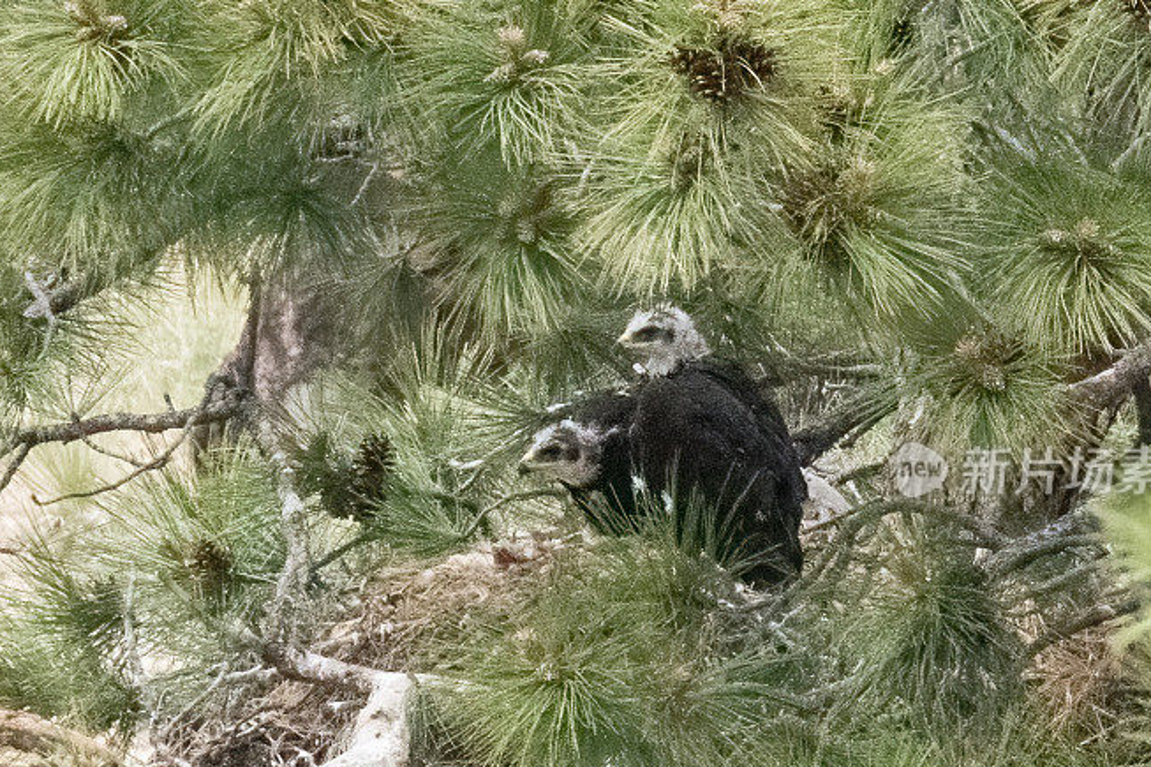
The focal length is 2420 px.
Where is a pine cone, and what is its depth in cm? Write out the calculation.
Position in the image: (725, 67)
Opposite edges: (670, 67), (774, 66)
Span in the image = √((774 − 670)² + (67 − 66)²) = 104 px
Real span ≈ 11.8 cm
Distance from the camera = focal length × real span / span in the image = 2420 × 11.8 / 104 = 274.6 cm
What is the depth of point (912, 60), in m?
3.129
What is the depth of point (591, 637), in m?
2.950
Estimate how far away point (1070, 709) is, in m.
3.203
